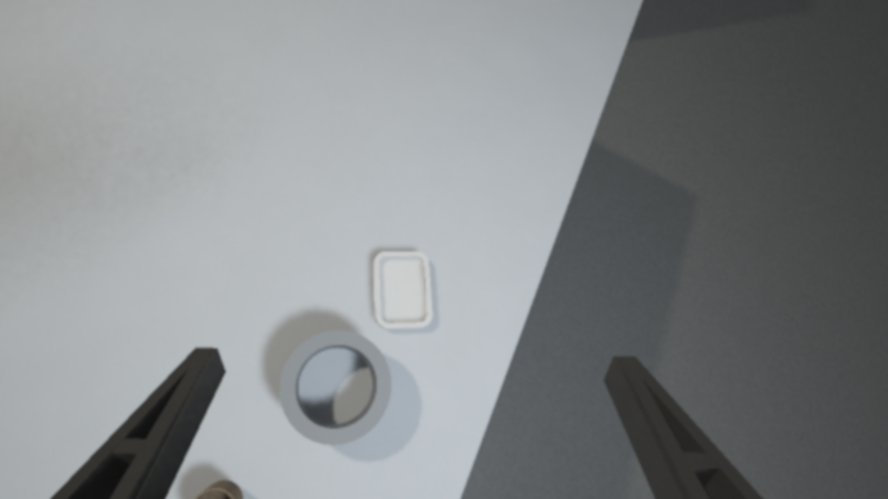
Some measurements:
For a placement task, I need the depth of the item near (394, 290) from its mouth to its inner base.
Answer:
Approx. 0.8cm
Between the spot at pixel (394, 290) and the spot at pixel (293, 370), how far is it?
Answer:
Approx. 14.0cm
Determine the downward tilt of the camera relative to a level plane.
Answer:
Approx. 67°
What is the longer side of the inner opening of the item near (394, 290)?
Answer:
Approx. 7.6cm
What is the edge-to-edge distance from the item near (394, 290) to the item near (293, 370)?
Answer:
Approx. 2.4cm
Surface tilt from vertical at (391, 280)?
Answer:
Approx. 90°
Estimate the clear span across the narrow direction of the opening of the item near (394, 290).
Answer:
Approx. 5.2cm
